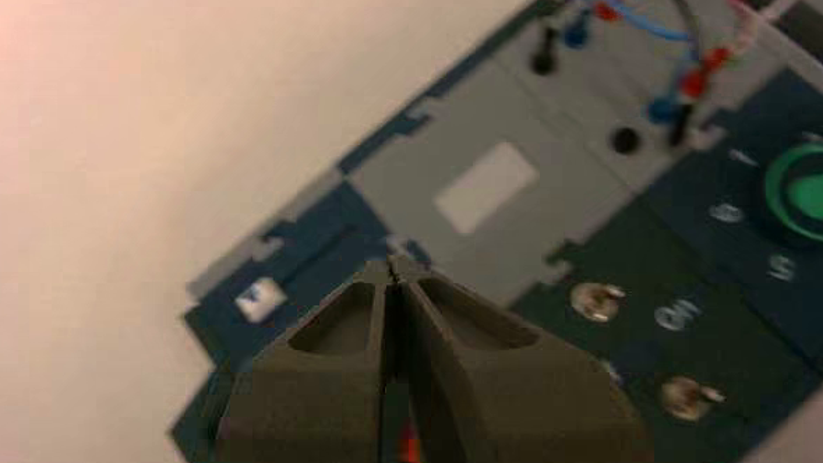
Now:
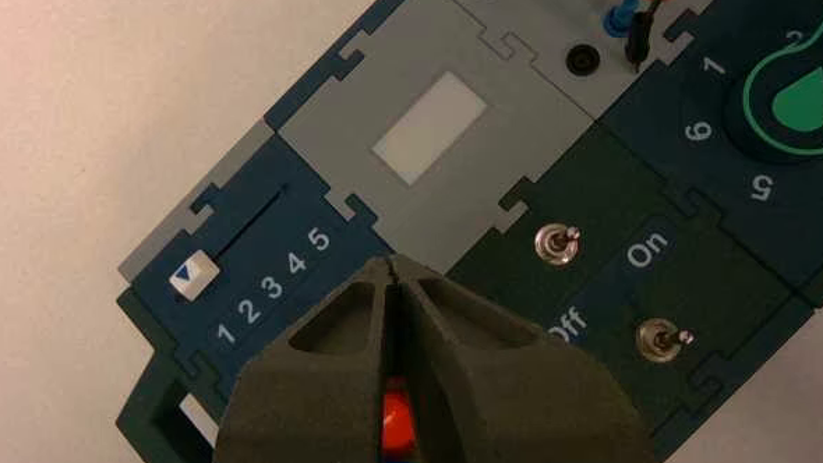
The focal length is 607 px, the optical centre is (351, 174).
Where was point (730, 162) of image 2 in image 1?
[752, 242]
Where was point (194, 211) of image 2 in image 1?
[265, 241]
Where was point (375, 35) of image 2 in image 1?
[443, 101]
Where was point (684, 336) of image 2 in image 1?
[711, 394]
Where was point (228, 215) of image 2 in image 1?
[296, 247]
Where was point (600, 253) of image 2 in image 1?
[634, 313]
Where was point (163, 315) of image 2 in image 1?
[226, 334]
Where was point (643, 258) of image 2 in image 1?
[672, 321]
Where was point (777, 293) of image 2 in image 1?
[793, 364]
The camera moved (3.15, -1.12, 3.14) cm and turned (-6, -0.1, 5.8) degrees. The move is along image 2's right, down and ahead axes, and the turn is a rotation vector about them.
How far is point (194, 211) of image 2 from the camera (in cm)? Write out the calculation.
Same point in image 1: (265, 241)
Lens distortion: small
With the camera's turn undone = (265, 241) rotated by (6, 0.1, -5.8) degrees = (271, 185)
Disparity in x = 271 - 194 = 77 px
Pixels from centre = 271 - 351 = -80 px
Depth = (focal length * move right - pixels from centre * move ahead) / disparity = (607 * 3.15 - (-80) * 3.14) / 77 = (1912.05 - (-251.2)) / 77 = 2163.25 / 77 = 28.1 cm
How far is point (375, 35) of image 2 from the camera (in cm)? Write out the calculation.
Same point in image 1: (443, 101)
Lens distortion: small
With the camera's turn undone = (443, 101) rotated by (6, 0.1, -5.8) degrees = (435, 26)
Disparity in x = 435 - 375 = 60 px
Pixels from centre = 435 - 351 = 84 px
Depth = (focal length * move right - pixels from centre * move ahead) / disparity = (607 * 3.15 - 84 * 3.14) / 60 = (1912.05 - 263.76) / 60 = 1648.29 / 60 = 27.5 cm
